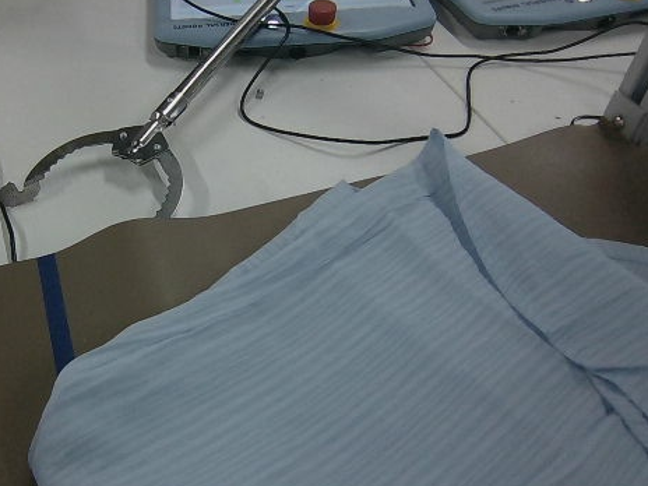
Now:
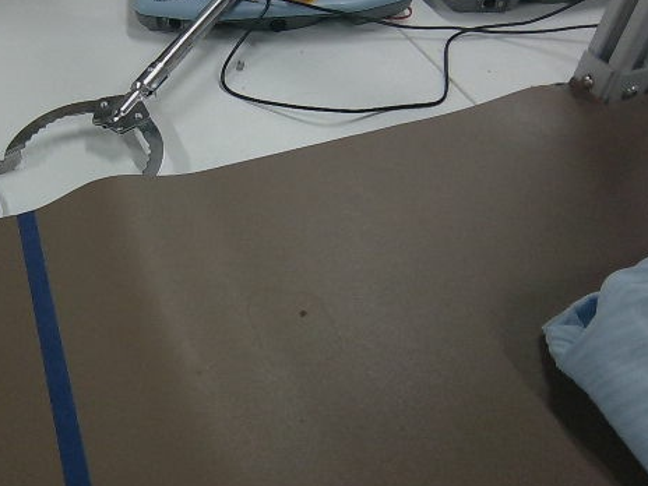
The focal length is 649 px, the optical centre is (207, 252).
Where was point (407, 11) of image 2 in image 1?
[428, 39]
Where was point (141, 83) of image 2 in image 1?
[160, 113]
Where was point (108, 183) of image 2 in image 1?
[128, 227]
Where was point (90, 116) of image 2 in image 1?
[108, 147]
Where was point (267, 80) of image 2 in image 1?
[287, 109]
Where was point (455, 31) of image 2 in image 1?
[478, 59]
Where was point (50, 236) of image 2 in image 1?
[71, 283]
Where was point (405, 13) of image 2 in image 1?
[426, 40]
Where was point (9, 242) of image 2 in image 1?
[29, 288]
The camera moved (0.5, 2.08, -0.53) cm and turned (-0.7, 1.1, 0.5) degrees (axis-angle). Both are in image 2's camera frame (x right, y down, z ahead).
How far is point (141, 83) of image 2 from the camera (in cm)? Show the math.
In image 1: (160, 113)
Lens distortion: small
Corrected for the turn = (160, 113) rotated by (0.7, -1.1, -0.5) degrees = (146, 105)
Shift in y = 105 − 83 = 22 px
Pixels from centre = 105 − 252 = -147 px
Depth = (focal length × move down − pixels from centre × move ahead) ÷ shift = (649 × 2.08 − (-147) × (-0.53)) ÷ 22 = (1349.92 − 77.91) ÷ 22 = 1272.01 ÷ 22 = 57.8 cm
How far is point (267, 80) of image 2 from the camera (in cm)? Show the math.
In image 1: (287, 109)
Lens distortion: small
Corrected for the turn = (287, 109) rotated by (0.7, -1.1, -0.5) degrees = (273, 100)
Shift in y = 100 − 80 = 20 px
Pixels from centre = 100 − 252 = -152 px
Depth = (focal length × move down − pixels from centre × move ahead) ÷ shift = (649 × 2.08 − (-152) × (-0.53)) ÷ 20 = (1349.92 − 80.56) ÷ 20 = 1269.36 ÷ 20 = 63.5 cm
